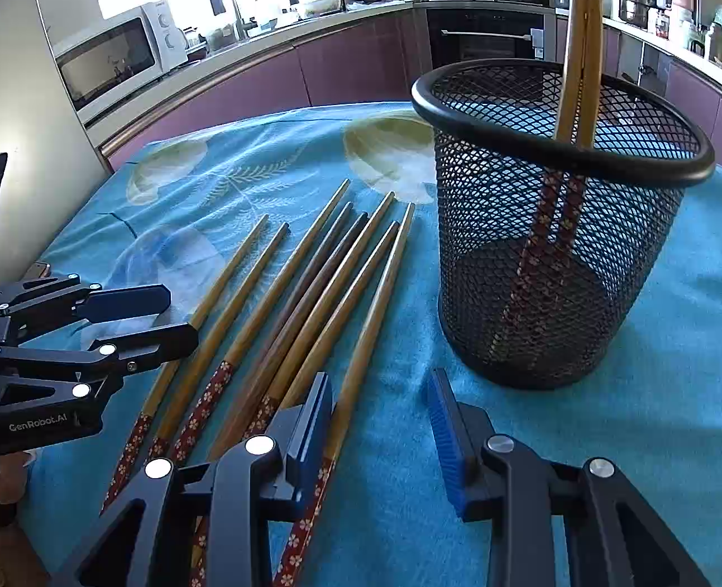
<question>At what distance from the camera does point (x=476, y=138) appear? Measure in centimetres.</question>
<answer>Approximately 6.0 cm.</answer>
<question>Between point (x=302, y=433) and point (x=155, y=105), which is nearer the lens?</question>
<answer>Point (x=302, y=433).</answer>
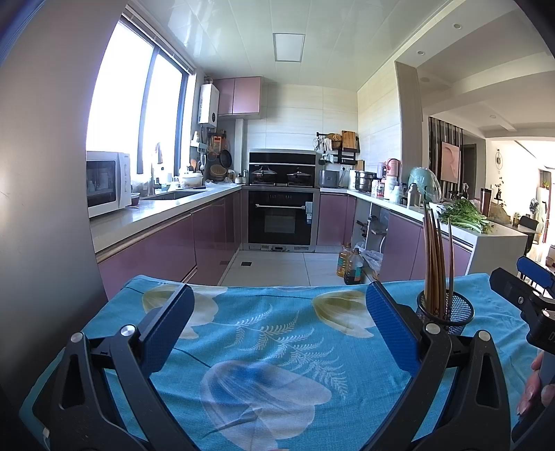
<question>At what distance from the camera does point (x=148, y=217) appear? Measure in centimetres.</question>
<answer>Approximately 67.0 cm.</answer>
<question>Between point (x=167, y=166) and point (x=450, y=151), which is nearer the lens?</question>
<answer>Point (x=167, y=166).</answer>
